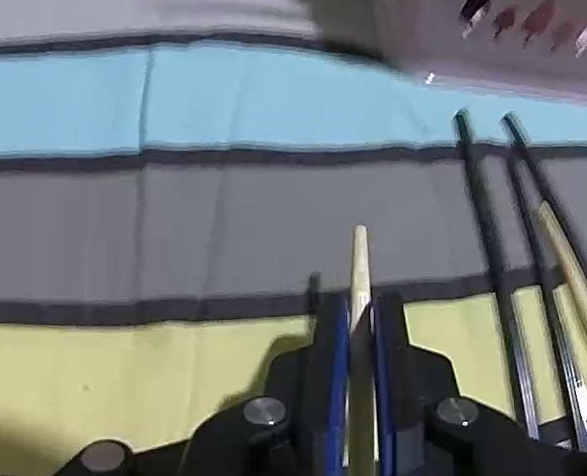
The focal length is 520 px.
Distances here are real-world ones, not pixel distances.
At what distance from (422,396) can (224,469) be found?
0.036 meters

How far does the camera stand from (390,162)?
176mm

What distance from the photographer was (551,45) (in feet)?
0.602

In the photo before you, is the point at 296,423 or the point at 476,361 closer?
the point at 296,423

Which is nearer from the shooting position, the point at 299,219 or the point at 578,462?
the point at 578,462

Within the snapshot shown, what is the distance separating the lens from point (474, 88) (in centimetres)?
19.8

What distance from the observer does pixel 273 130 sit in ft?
0.577

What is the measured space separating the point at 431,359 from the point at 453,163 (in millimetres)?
100

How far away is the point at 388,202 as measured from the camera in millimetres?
169

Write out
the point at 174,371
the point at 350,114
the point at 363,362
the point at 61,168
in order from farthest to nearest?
the point at 350,114 > the point at 61,168 > the point at 174,371 > the point at 363,362

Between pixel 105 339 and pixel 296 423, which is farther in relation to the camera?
pixel 105 339

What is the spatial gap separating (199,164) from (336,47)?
77mm

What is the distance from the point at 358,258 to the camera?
0.133 meters

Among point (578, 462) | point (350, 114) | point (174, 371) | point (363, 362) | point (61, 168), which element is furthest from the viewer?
point (350, 114)

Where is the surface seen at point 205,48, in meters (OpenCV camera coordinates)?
(-0.035, -0.071, 0.189)

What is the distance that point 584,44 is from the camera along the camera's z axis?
18.1cm

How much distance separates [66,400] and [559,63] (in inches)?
8.63

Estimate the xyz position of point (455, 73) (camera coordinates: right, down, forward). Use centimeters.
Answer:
(6.5, -6.6, 19.6)

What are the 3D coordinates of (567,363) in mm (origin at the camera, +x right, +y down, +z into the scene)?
(86, 43, 148)

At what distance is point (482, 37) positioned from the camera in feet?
0.599

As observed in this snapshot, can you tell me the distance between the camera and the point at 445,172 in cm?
17.7

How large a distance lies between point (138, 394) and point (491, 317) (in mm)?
107
